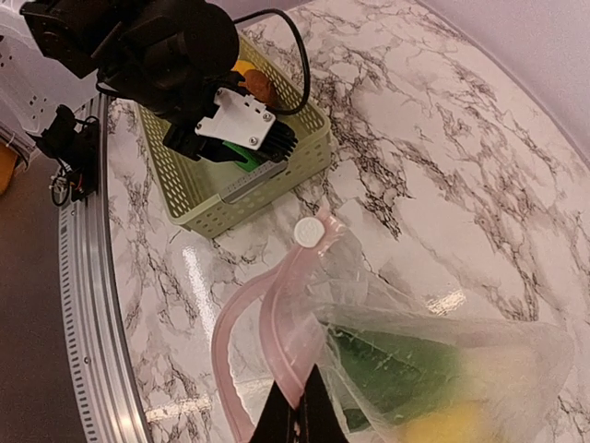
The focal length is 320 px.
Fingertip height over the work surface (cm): 24.8
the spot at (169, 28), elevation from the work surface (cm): 26.4
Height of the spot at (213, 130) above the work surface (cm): 14.6
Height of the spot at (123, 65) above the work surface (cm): 24.3
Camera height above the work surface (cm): 35.2
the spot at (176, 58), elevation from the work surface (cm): 24.3
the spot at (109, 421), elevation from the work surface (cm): 0.0
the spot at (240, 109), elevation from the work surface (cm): 15.1
